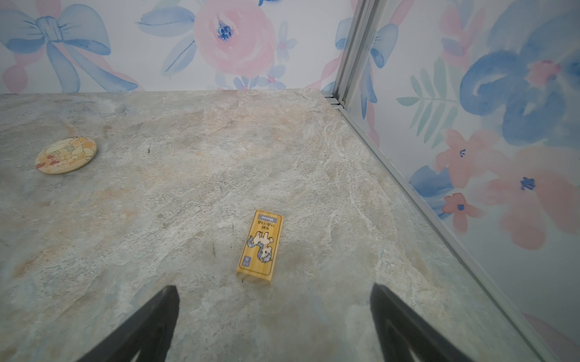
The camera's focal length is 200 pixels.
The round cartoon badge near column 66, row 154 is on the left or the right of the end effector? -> left
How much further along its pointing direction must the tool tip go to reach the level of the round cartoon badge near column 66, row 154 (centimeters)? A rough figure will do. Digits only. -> 16
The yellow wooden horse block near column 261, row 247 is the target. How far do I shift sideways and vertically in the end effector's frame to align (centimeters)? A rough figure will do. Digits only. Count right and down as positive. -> [-1, 4]
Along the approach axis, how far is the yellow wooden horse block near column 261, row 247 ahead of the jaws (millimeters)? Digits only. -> 73
